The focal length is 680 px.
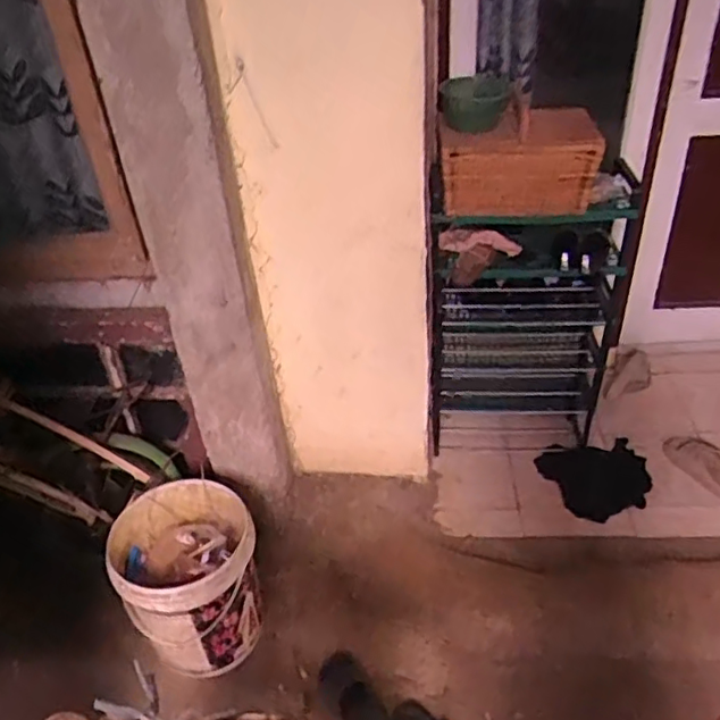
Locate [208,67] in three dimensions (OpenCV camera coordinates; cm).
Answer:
(-29.0, -56.0, 130.1)

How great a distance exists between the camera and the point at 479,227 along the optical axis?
182.6cm

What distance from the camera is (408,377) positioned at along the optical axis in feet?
5.96

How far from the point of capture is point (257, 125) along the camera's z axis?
1.34 m

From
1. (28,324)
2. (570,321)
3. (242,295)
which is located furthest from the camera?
(570,321)

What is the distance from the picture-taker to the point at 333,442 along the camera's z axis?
1.90 metres

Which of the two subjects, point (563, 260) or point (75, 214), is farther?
point (563, 260)

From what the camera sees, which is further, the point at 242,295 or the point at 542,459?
the point at 542,459

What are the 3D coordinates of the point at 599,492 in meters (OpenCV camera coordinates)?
(0.697, 0.386, 1.983)

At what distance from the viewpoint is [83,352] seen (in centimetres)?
162.5

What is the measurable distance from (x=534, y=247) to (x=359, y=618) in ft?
3.62

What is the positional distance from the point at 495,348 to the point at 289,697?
111.0cm

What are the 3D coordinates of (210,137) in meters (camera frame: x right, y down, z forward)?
(-0.264, -0.393, 1.203)

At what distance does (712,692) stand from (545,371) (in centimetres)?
91.4

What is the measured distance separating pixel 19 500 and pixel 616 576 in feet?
5.01

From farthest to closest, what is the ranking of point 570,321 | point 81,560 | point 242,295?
point 570,321 → point 81,560 → point 242,295

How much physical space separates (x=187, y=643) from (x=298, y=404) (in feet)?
2.07

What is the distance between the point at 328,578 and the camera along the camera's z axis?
178.4 cm

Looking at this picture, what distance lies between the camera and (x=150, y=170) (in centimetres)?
123.3

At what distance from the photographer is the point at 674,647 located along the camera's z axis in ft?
5.32

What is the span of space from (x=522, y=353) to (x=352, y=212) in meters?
0.83

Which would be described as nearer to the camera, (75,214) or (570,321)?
(75,214)

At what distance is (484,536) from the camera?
6.092 feet
